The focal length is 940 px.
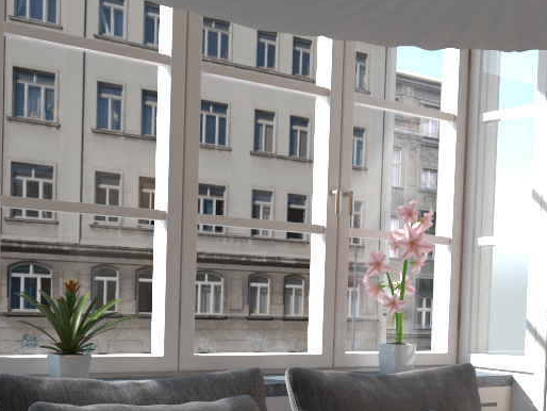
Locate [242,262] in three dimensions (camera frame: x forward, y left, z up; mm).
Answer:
(52532, 1738, -3168)

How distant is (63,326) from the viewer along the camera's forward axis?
9.36 feet

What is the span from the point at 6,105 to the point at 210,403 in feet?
172

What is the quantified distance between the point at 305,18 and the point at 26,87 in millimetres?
53724

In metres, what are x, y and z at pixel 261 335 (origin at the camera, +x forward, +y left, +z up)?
(51.84, 0.70, -7.19)

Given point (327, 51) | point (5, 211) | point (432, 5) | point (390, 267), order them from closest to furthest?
point (432, 5) < point (390, 267) < point (327, 51) < point (5, 211)

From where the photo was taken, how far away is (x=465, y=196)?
4.12m

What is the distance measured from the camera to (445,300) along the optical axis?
17064 mm

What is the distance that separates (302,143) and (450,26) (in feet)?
171

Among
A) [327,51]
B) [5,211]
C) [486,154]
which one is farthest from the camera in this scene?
[5,211]

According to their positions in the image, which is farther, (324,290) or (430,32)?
(324,290)

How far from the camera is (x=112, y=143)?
53.1 m

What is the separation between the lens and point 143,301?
52148 millimetres

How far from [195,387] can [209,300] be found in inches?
1963

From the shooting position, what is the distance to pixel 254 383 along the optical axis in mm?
2783

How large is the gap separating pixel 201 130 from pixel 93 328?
12.4 m

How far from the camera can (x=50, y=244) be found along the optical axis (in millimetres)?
52295

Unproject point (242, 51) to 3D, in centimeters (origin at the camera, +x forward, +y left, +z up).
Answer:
(5371, 167, 833)

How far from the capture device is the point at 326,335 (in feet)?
12.0

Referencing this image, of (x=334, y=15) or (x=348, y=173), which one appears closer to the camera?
(x=334, y=15)

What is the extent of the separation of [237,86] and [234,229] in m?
7.83

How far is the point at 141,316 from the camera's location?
52012 mm
